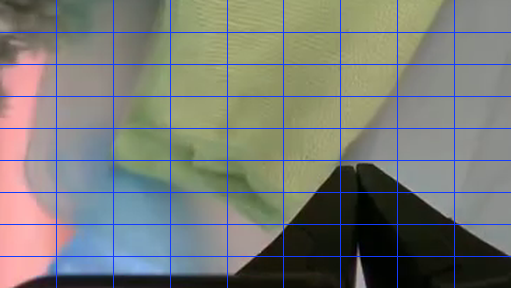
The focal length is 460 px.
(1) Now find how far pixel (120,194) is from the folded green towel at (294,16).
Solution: The actual distance between the folded green towel at (294,16) and pixel (120,194) is close to 0.138 meters.
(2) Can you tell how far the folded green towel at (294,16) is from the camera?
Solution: In camera coordinates, the folded green towel at (294,16) has a depth of 0.159 meters.
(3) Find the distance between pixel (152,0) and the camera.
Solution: The distance between the camera and pixel (152,0) comes out to 0.211 meters.
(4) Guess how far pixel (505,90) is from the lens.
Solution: The camera is separated from pixel (505,90) by 0.176 meters.
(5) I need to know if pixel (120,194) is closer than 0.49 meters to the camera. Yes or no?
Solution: Yes
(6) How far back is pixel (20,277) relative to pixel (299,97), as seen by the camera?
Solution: Subtracting the depth of pixel (299,97) from that of pixel (20,277) gives 0.119 meters.
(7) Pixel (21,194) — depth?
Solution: Measured from the camera, pixel (21,194) is 0.272 meters away.
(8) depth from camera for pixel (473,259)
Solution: Pixel (473,259) has a depth from the camera of 0.060 meters.
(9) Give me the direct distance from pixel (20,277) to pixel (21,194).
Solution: The estimated distance from pixel (21,194) to pixel (20,277) is 0.056 meters.
